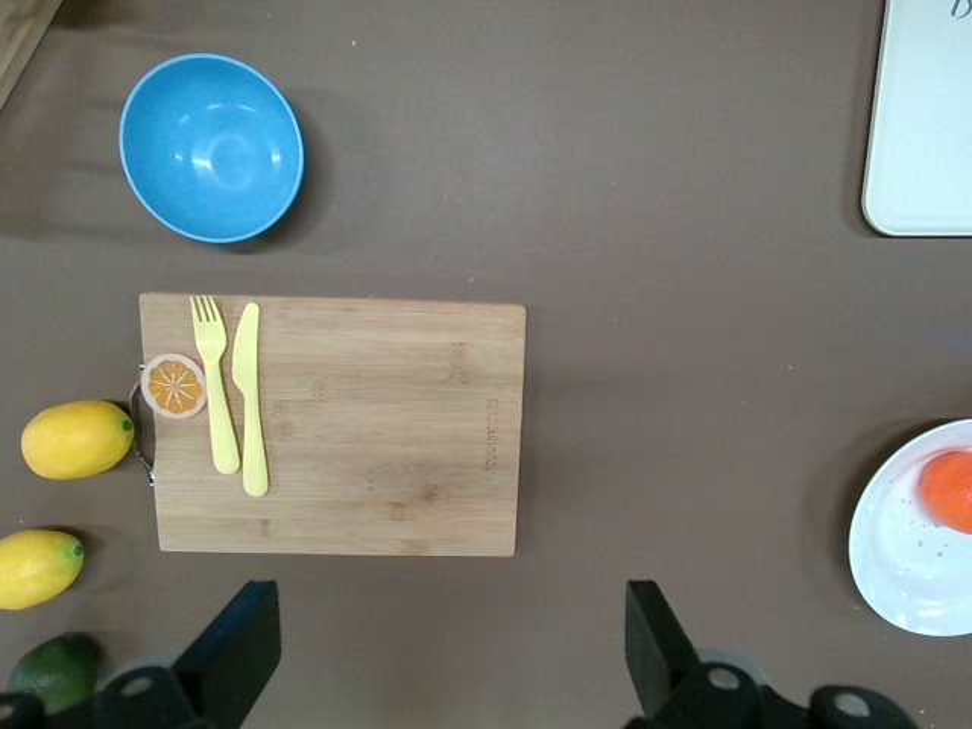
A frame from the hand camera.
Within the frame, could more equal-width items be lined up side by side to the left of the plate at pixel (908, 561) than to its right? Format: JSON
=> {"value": "yes"}
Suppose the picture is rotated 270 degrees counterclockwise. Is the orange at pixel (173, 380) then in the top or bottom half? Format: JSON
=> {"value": "top"}
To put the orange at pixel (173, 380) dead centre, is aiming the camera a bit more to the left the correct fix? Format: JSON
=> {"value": "yes"}
